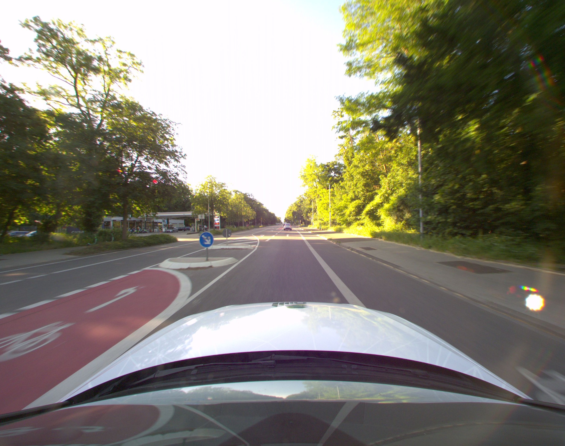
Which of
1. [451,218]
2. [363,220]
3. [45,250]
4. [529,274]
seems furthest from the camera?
[363,220]

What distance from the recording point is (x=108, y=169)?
14048 mm

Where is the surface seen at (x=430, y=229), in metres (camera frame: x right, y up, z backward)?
(7.99, -0.44, -11.70)

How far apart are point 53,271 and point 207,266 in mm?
5992

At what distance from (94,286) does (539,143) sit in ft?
46.1

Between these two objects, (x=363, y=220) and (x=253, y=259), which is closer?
(x=253, y=259)

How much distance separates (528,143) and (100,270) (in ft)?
46.7

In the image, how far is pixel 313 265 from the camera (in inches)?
300

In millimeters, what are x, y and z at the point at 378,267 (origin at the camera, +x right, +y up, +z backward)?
(3137, -1527, -7196)

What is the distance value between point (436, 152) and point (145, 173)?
1683 cm

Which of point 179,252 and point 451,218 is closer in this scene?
point 451,218

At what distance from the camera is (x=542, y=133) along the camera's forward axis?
10.4ft

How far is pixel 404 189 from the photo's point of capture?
13568 millimetres

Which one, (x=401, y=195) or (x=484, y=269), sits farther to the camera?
(x=401, y=195)

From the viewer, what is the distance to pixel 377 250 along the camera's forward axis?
35.4ft

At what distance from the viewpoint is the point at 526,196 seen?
8.24m

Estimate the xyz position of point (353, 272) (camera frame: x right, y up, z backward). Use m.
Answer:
(2.08, -1.54, -6.54)

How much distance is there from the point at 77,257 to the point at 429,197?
2010 centimetres

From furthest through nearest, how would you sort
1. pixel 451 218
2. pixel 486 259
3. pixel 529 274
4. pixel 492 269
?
1. pixel 451 218
2. pixel 486 259
3. pixel 492 269
4. pixel 529 274

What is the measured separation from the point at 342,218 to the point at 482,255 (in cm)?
2523

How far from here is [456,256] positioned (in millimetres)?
7947

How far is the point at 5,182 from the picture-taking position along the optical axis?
12850mm

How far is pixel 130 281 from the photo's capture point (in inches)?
228
